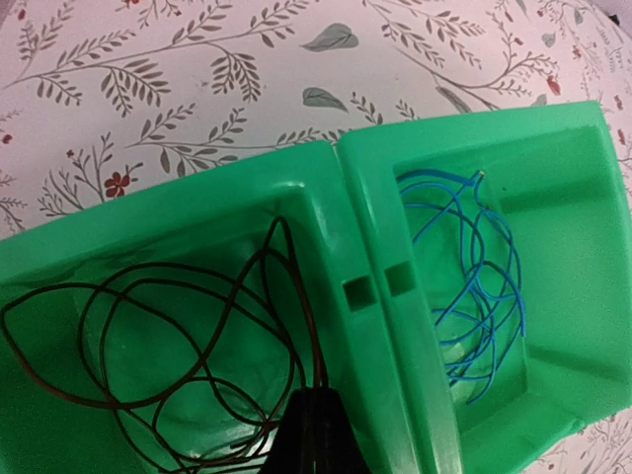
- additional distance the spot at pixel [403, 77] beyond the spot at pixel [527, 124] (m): 0.081
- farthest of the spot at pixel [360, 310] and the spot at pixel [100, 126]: spot at pixel [100, 126]
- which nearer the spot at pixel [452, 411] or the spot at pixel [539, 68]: spot at pixel [452, 411]
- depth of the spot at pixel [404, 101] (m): 0.165
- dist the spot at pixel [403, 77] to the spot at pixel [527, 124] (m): 0.098
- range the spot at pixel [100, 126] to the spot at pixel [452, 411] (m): 0.181
